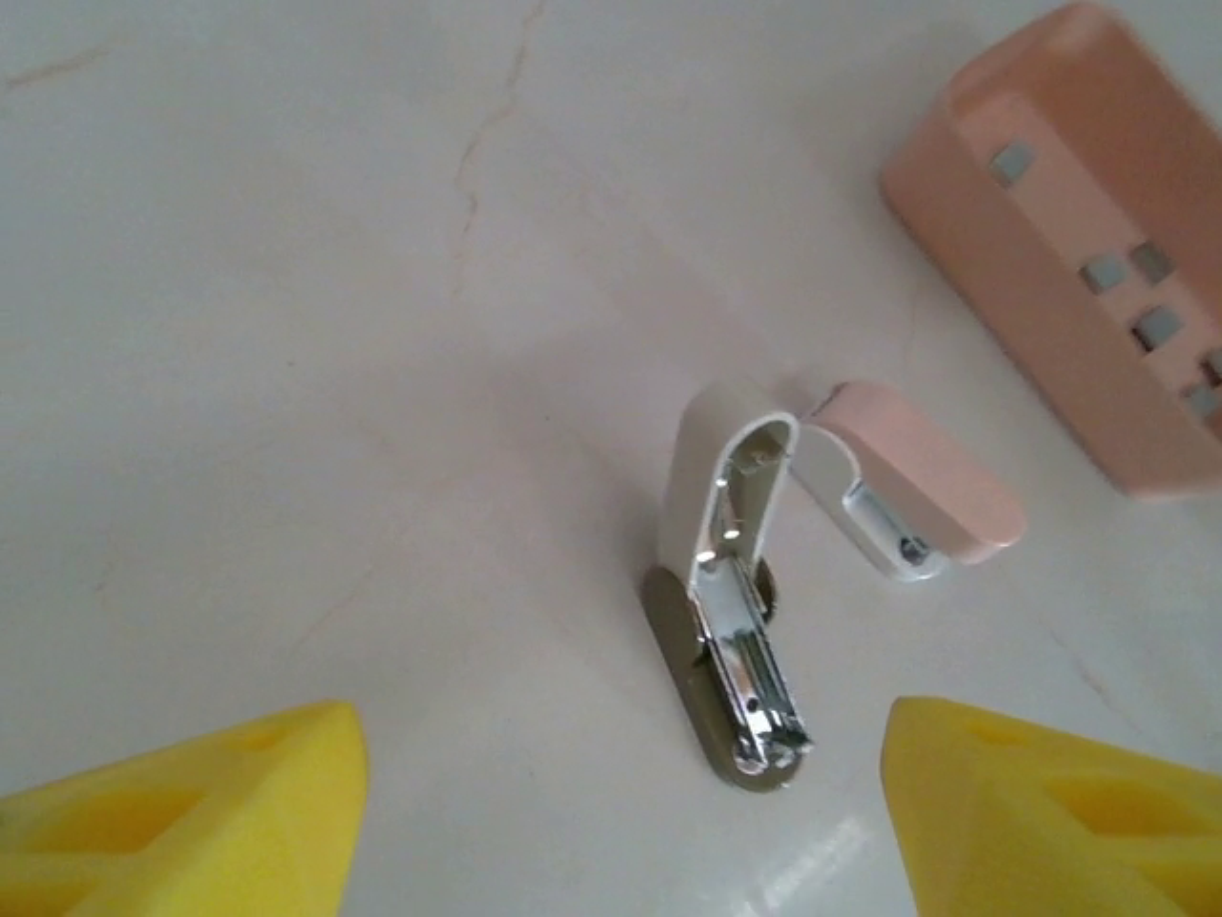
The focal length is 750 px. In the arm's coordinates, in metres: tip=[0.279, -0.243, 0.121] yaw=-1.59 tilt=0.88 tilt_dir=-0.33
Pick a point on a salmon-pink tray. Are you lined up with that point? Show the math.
Salmon-pink tray: at (1041, 287)
Going straight down, the gripper lands at: (482, 744)
Error right in the picture ≈ 0.177 m
Error up in the picture ≈ 0.144 m
Picture right, in the arm's axes = (cos(yaw), sin(yaw)) = (cos(-1.59), sin(-1.59)) = (-0.019, -1.000)
Picture up, in the arm's axes = (-sin(yaw), cos(yaw)) = (1.000, -0.019)
Move = error right * picture right + error up * picture up = 0.177 * (-0.019, -1.000) + 0.144 * (1.000, -0.019) = (0.141, -0.180) m
New position = tip + move = (0.279, -0.243) + (0.141, -0.180) = (0.420, -0.423) m
Length of the move = sqrt(0.141^2 + (-0.180)^2) = 0.229 m
Lined up (within 0.02 m)? 0.229 >= 0.02, so no
